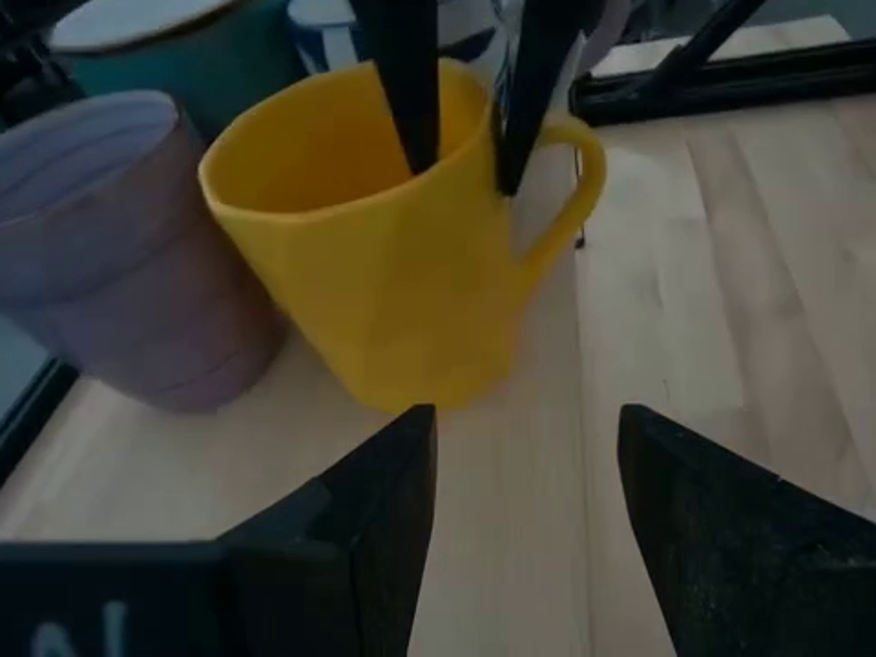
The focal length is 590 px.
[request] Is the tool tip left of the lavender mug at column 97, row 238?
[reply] No.
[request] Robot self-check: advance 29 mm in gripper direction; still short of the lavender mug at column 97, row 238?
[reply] Yes.
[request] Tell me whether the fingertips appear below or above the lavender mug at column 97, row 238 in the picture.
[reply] Below.
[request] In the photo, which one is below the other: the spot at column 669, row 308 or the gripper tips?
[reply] The gripper tips.
